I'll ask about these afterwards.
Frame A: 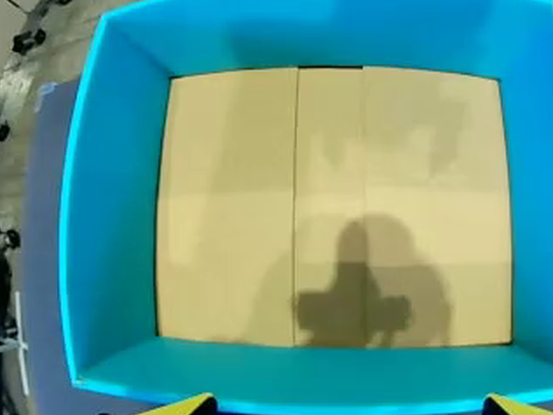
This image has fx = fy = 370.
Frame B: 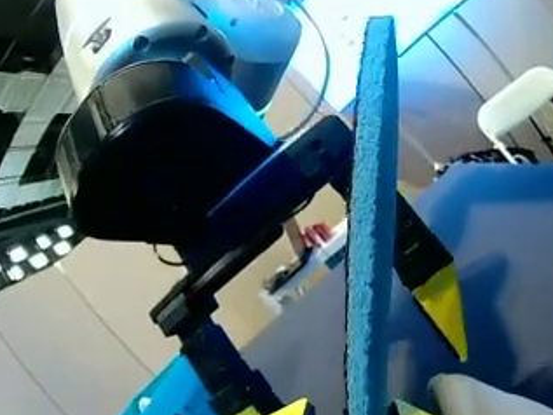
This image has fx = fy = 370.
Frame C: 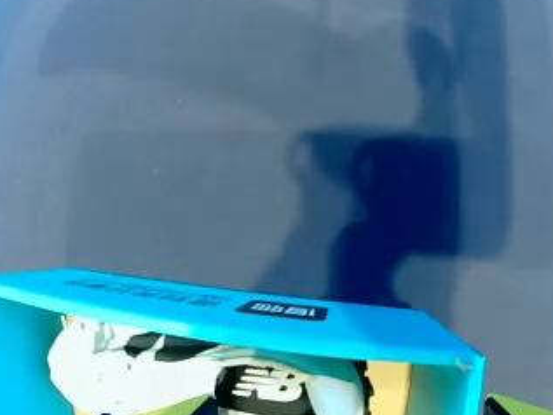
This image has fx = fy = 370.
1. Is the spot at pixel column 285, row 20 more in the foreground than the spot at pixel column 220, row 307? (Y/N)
N
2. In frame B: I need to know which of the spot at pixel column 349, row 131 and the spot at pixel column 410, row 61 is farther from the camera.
the spot at pixel column 410, row 61
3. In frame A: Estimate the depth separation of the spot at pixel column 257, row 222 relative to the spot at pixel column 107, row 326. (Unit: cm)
The gap is 8 cm.
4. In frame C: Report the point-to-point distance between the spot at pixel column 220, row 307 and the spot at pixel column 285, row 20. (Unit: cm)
approx 28 cm
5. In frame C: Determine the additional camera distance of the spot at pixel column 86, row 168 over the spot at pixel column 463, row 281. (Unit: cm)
About 8 cm.
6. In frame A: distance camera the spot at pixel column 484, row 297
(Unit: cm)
Its depth is about 30 cm.
